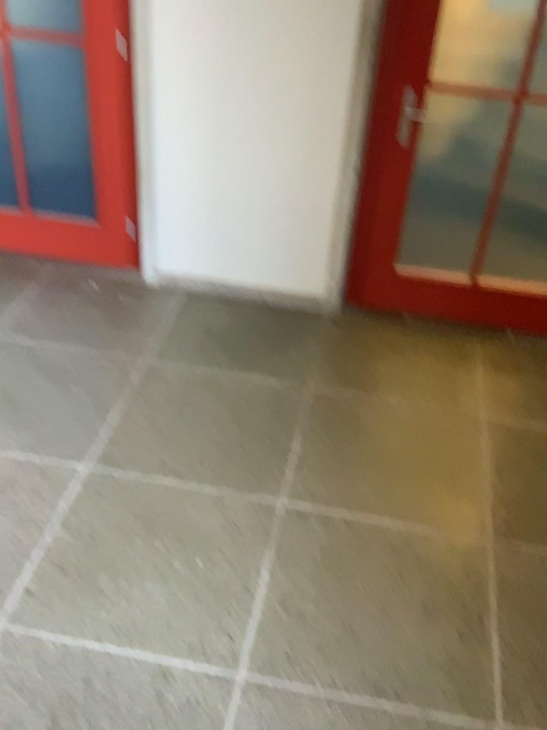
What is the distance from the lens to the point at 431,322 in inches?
149

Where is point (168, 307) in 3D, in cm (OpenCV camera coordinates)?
(-51, -28, 374)

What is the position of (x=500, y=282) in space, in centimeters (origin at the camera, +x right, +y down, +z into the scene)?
(108, -40, 370)

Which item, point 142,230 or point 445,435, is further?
point 142,230

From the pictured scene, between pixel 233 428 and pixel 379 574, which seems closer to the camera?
pixel 379 574

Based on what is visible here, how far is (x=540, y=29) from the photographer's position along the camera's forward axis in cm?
301

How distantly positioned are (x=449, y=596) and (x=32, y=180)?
2.72 metres

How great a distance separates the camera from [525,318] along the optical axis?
148 inches

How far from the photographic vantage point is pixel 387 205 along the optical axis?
139 inches

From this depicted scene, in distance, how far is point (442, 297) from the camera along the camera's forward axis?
148 inches

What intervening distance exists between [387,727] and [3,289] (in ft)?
8.74

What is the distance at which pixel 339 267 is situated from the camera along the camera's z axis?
3.70 metres

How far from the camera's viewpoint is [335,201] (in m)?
3.53

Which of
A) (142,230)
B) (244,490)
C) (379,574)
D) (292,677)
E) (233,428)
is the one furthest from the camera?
(142,230)

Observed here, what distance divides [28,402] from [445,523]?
1667 mm

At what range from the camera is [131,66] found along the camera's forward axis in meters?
3.41

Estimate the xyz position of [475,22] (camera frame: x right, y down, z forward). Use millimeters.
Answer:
(801, -1360, 3054)

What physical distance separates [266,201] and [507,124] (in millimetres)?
1105

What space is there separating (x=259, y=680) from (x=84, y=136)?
2548 mm

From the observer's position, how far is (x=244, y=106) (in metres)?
3.35

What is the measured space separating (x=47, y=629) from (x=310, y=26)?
2.42 metres

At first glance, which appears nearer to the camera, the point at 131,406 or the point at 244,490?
the point at 244,490

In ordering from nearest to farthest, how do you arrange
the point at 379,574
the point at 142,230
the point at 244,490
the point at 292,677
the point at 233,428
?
1. the point at 292,677
2. the point at 379,574
3. the point at 244,490
4. the point at 233,428
5. the point at 142,230
